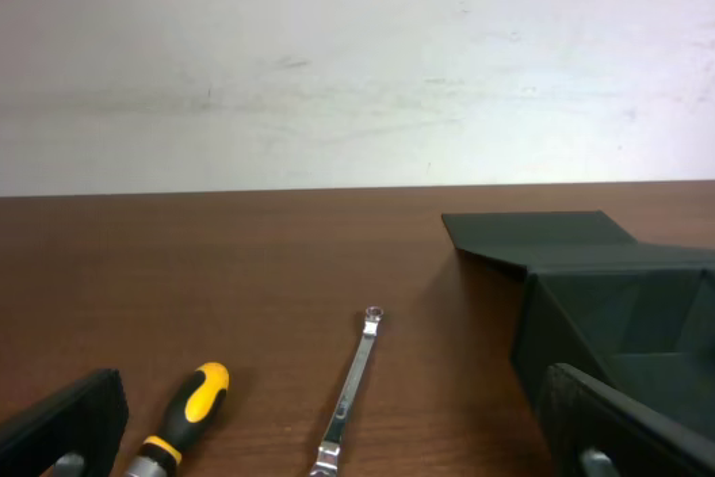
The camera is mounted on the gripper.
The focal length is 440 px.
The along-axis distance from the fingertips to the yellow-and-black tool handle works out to 12.6 centimeters.
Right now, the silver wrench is 26.4 centimeters from the gripper tips.
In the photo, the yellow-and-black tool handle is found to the left of the gripper.
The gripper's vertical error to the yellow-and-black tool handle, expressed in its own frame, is 14.2 centimeters down.
